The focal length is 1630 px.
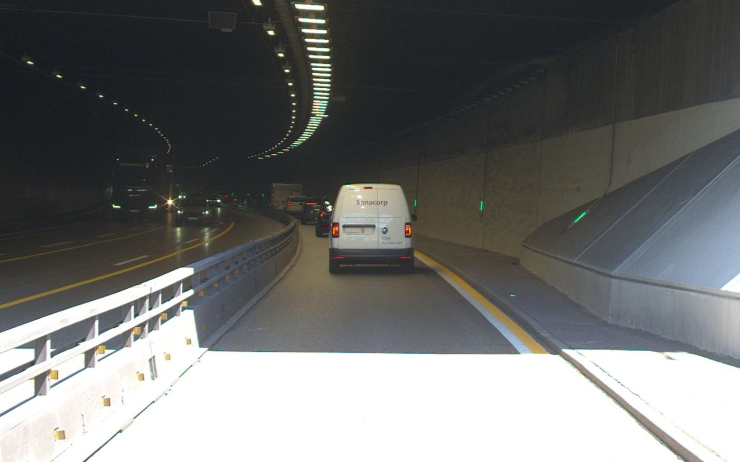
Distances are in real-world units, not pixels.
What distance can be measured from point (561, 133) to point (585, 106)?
10.5ft

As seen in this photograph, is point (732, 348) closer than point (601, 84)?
Yes

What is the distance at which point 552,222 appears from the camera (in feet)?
129

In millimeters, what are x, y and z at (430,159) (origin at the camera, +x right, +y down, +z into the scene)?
(2646, -3100, 70806)

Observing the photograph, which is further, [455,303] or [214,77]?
[214,77]

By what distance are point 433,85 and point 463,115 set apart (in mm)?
10512

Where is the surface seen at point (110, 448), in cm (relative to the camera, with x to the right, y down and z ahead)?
(-155, 130, 976)

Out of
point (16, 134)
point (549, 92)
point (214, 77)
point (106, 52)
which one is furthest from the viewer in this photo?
point (16, 134)

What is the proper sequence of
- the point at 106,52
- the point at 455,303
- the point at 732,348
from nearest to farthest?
the point at 732,348 → the point at 455,303 → the point at 106,52

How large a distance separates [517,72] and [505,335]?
25141 millimetres

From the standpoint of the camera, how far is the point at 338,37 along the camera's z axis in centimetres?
3428

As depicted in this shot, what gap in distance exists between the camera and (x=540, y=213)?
4113 cm

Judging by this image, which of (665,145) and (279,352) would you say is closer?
(279,352)

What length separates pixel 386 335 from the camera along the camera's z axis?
1804cm

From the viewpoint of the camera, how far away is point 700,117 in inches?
1007

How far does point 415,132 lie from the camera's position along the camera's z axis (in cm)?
7794

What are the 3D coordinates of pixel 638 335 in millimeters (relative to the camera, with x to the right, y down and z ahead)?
(2929, 1137, 17728)

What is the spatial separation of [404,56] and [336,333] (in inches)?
871

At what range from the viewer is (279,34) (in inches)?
1426

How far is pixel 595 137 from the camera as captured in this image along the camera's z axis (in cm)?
3448

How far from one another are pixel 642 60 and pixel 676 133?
11.1ft

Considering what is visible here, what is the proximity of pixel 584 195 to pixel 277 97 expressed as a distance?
86.1ft

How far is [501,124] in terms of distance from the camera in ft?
164
